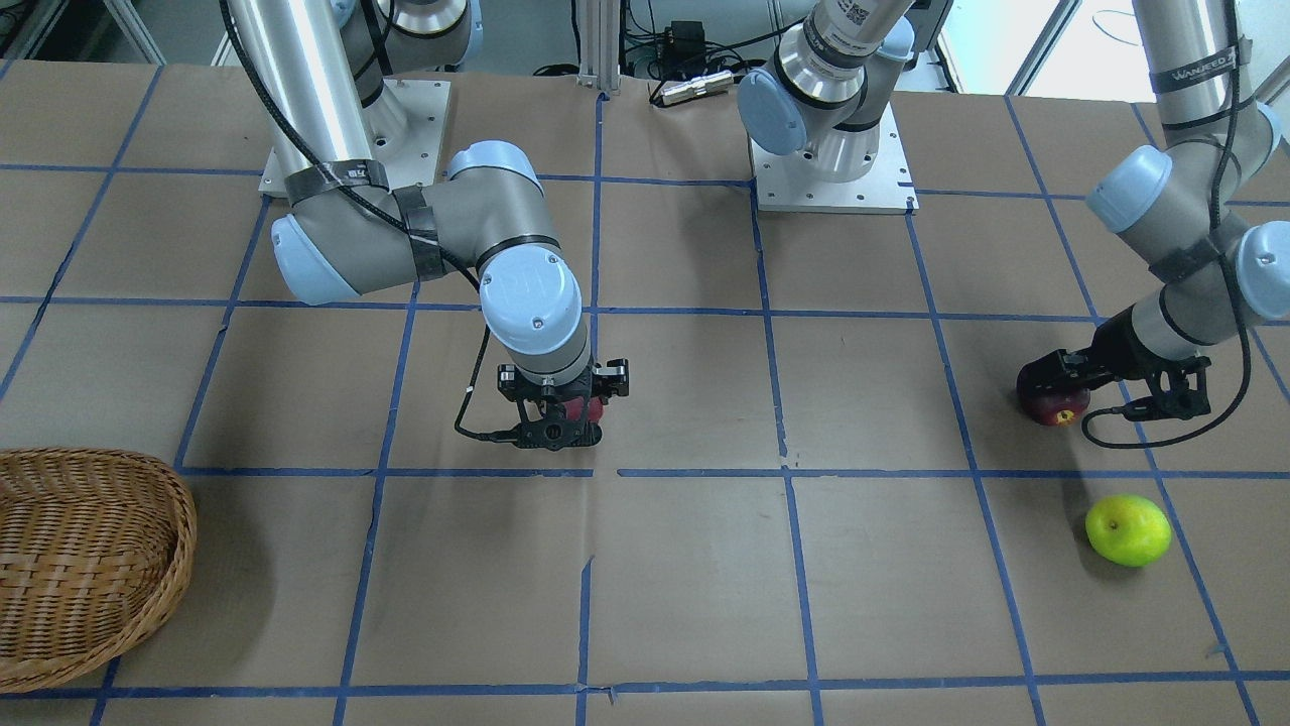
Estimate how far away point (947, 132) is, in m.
1.179
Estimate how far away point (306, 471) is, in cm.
83.5
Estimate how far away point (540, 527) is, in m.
0.816
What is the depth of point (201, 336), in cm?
92.0
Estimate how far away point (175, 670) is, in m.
0.721
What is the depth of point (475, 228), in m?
0.584
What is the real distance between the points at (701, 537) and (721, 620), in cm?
9.4
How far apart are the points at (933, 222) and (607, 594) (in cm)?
74.4
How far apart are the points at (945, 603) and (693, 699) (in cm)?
30.7
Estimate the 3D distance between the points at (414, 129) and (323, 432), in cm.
51.1
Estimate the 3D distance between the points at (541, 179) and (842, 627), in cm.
75.7
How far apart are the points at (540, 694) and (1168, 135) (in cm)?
85.9
